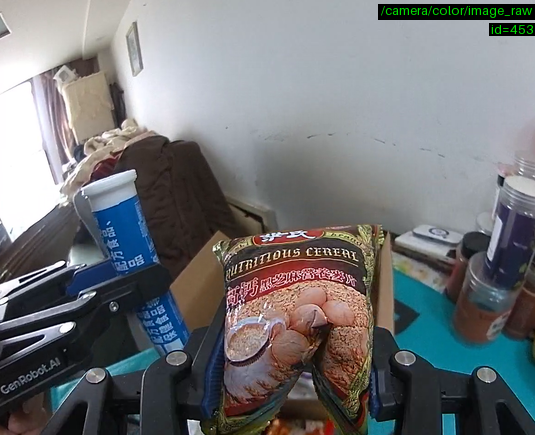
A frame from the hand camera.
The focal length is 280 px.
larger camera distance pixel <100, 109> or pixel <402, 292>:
Pixel <100, 109>.
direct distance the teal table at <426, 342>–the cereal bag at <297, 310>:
34.5 cm.
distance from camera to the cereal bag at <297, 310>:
6.9 cm.
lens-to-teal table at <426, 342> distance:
30.8 cm.
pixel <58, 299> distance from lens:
13.6 cm.
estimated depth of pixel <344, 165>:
63.1 cm.
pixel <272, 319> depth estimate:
7.1 cm.
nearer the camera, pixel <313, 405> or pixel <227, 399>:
Pixel <227, 399>.
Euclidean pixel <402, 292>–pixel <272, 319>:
40.4 cm.
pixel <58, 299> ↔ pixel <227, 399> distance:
13.7 cm.
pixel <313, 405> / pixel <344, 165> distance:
52.9 cm.
